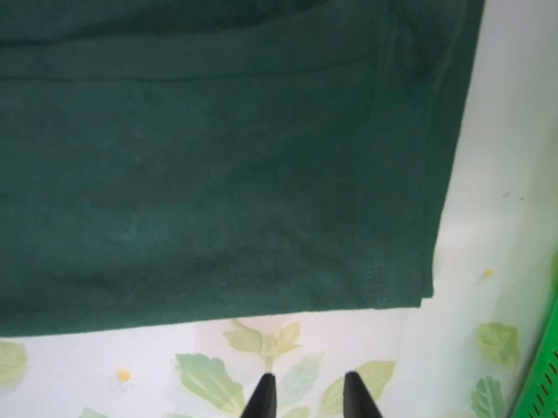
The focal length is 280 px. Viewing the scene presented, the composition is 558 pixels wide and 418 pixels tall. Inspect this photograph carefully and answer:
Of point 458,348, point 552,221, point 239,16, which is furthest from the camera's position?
point 458,348

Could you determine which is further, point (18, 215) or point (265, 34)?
point (18, 215)

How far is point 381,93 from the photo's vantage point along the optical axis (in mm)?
103

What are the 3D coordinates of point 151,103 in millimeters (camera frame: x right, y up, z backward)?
(-45, 35, -107)

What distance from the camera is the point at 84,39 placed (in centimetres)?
10.0

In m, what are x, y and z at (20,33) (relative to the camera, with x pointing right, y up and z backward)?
(-0.081, 0.051, -0.101)

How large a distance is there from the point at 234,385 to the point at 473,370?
0.14 meters

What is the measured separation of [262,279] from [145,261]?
5.2 cm

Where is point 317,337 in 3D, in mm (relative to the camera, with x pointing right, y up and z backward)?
(21, -65, -144)

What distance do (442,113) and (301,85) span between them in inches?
2.23

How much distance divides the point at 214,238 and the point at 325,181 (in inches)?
2.11

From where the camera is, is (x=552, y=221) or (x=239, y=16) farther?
(x=552, y=221)

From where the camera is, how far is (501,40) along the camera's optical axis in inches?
3.77

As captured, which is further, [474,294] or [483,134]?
[474,294]

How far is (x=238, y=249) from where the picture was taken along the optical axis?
126 millimetres

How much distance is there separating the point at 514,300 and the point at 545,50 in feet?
0.37

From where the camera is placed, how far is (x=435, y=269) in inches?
5.04

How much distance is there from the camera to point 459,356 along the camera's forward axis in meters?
0.15

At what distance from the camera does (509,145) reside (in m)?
0.11

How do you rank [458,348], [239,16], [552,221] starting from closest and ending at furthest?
[239,16], [552,221], [458,348]

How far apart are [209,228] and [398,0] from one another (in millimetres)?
106

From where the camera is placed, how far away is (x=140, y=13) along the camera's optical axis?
9.7 centimetres

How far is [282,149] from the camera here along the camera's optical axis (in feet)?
0.37
